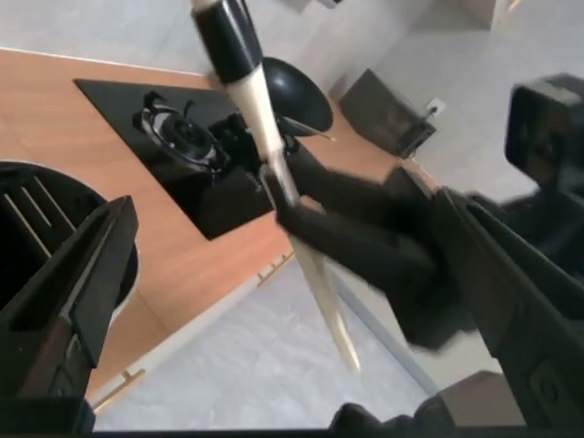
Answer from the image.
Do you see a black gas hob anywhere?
Yep

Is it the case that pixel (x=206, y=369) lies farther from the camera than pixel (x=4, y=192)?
Yep

